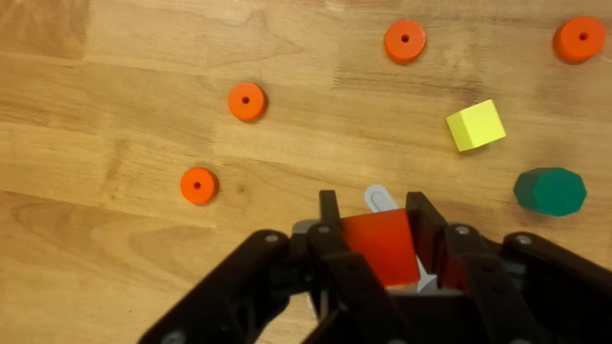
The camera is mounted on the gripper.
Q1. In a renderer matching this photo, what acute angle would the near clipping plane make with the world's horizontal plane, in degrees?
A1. 8

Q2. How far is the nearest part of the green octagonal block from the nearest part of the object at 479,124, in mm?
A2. 36

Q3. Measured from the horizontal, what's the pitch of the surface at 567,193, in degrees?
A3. 4

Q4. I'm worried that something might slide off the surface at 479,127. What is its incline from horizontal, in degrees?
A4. 0

